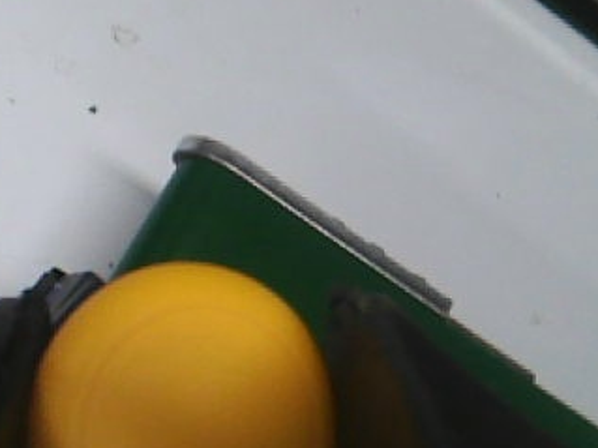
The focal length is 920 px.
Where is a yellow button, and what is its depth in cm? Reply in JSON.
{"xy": [182, 437], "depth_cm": 10.4}
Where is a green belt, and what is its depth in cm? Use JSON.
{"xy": [229, 220], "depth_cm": 23.1}
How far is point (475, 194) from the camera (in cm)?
33.9
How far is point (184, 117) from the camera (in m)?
0.302
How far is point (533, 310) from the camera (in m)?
0.337
